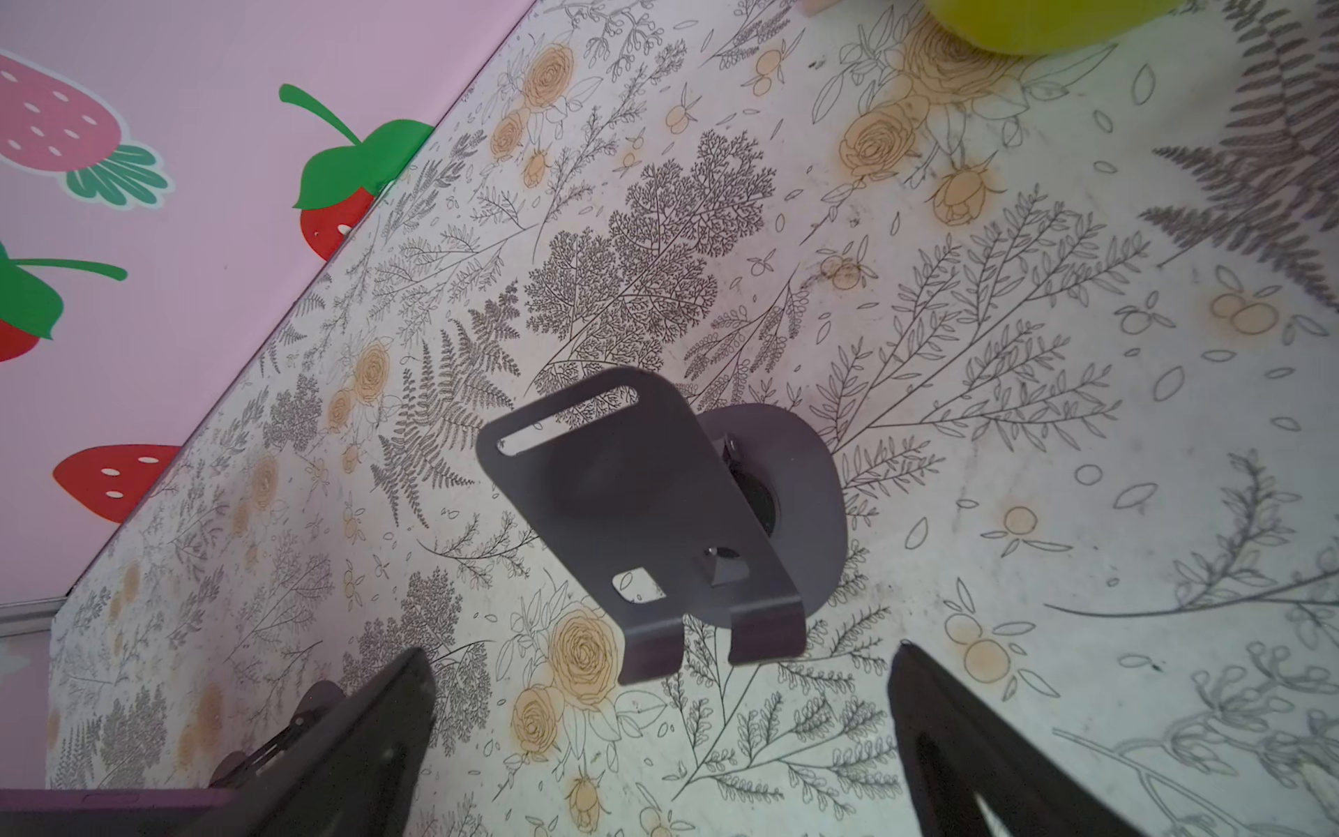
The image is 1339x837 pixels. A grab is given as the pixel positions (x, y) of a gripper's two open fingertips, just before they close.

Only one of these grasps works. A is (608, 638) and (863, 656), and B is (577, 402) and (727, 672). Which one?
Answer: A

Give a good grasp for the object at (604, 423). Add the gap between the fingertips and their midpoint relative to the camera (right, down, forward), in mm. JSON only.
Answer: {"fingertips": [[531, 541], [788, 492]], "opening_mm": 79, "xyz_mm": [-5, 28, 125]}

